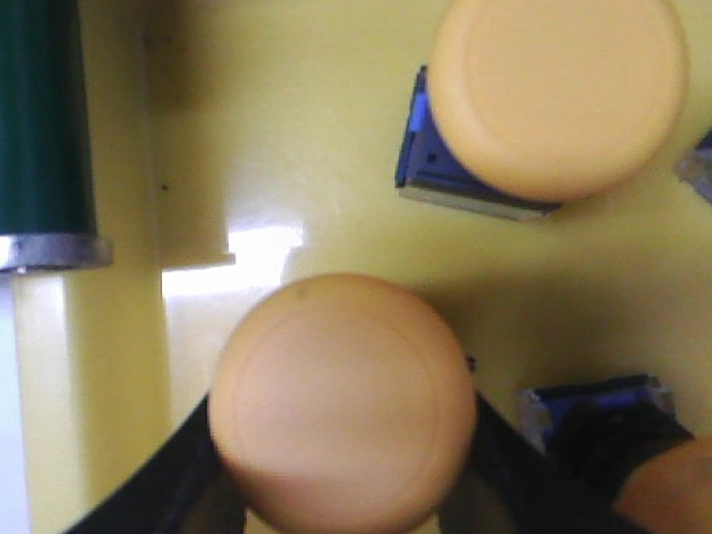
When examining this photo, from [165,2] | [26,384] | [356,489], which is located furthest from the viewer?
[165,2]

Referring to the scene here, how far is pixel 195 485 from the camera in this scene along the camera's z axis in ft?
0.269

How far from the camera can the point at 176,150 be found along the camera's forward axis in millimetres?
178

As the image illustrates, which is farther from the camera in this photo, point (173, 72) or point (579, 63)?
point (173, 72)

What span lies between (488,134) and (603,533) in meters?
0.057

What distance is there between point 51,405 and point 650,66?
0.438ft

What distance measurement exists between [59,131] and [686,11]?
16.0 cm

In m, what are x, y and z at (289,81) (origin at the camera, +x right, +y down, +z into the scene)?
(-0.018, -0.050, 0.179)

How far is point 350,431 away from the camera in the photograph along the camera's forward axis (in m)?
0.086

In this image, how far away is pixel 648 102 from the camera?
102 mm

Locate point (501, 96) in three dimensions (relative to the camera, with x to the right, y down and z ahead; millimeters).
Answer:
(22, -26, 102)

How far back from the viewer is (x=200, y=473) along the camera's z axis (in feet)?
0.278

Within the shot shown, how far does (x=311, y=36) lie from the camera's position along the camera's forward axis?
0.179m

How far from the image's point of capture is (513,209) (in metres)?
0.156

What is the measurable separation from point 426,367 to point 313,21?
12.2cm

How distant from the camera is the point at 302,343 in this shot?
0.291 feet

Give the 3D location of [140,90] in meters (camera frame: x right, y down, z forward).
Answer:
(-0.058, -0.047, 0.177)

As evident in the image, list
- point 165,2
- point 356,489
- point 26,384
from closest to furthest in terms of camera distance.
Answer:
point 356,489
point 26,384
point 165,2

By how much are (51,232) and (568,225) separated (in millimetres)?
126

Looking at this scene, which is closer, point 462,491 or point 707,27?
point 462,491

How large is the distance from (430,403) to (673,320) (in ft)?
0.379

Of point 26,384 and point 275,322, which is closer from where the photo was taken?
point 275,322

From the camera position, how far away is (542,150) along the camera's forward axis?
0.102 meters
